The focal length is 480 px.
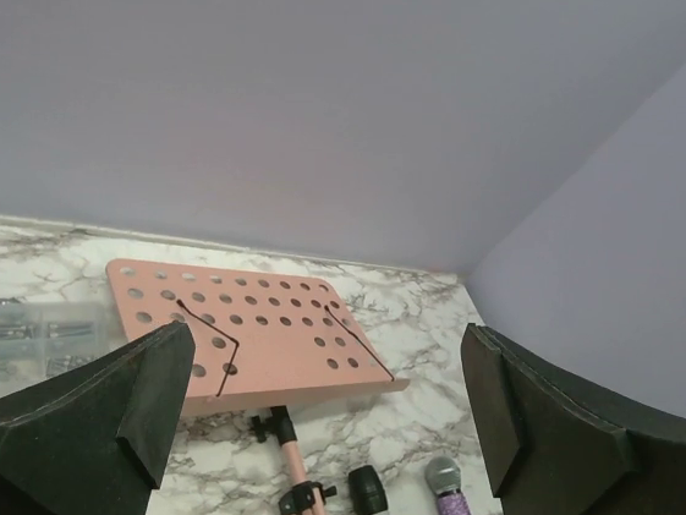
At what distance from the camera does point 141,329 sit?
0.560 m

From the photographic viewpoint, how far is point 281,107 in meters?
0.667

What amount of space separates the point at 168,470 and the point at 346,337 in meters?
0.334

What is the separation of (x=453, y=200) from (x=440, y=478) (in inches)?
19.87

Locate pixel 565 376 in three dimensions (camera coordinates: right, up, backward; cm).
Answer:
(4.6, -2.5, -9.7)

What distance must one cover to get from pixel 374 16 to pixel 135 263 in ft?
1.477

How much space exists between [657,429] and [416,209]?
86.8 centimetres

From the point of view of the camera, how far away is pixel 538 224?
3.362ft

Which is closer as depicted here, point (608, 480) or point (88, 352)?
point (608, 480)

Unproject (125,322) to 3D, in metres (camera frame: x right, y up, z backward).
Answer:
(-0.254, -0.076, -0.557)

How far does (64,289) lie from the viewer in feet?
2.071

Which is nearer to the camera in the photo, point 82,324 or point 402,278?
point 82,324

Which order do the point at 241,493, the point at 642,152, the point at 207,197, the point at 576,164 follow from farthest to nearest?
1. the point at 576,164
2. the point at 642,152
3. the point at 207,197
4. the point at 241,493

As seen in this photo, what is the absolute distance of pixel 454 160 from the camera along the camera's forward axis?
846 millimetres

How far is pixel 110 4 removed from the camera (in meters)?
0.510

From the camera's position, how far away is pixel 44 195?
0.662 metres

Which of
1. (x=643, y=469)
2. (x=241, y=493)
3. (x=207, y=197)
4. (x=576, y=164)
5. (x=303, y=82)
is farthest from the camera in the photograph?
(x=576, y=164)

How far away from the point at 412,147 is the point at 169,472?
23.21 inches

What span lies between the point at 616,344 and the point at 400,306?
15.87 inches

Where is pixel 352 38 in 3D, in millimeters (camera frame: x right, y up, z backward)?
(13, 279, -620)

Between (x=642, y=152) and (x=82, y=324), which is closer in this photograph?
(x=82, y=324)

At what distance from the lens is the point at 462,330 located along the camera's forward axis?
1.009 m

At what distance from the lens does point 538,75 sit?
0.752m
